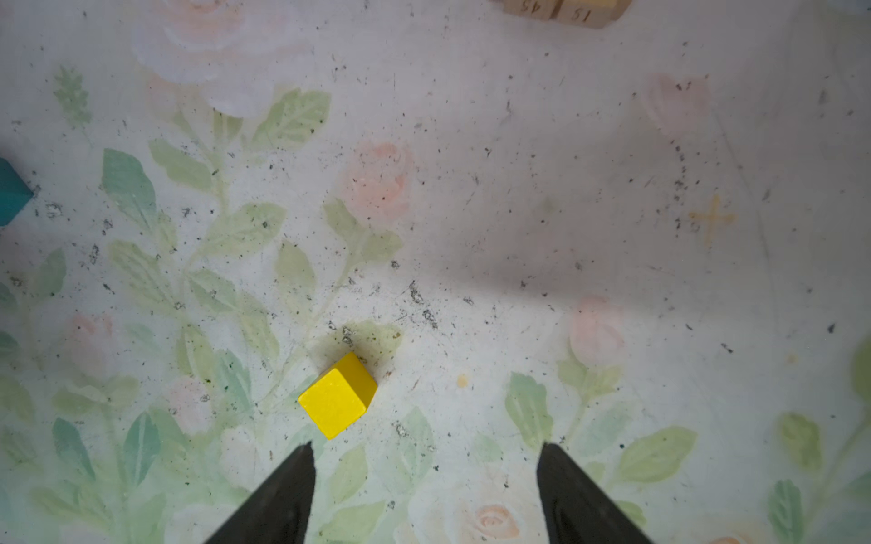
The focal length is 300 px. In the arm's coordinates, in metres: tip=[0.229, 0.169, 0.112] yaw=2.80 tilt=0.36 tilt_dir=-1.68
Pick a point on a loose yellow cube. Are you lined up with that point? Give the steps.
Loose yellow cube: pixel (337, 395)
Spot straight below the gripper: (437, 351)
Offset right in the picture ~ -0.055 m
Offset up in the picture ~ -0.015 m
Picture right, in the arm's axes = (cos(yaw), sin(yaw)) = (cos(2.80), sin(2.80)) = (-0.942, 0.335)
Picture up, in the arm's axes = (-sin(yaw), cos(yaw)) = (-0.335, -0.942)
Move = offset right * picture right + offset up * picture up = -0.055 * (-0.942, 0.335) + (-0.015) * (-0.335, -0.942) = (0.057, -0.004) m
Goal = tip + move = (0.229, 0.169) + (0.057, -0.004) = (0.286, 0.165) m
Distance to move = sqrt(0.057**2 + (-0.004)**2) = 0.057 m
Lined up (within 0.02 m)? 0.057 >= 0.02, so no
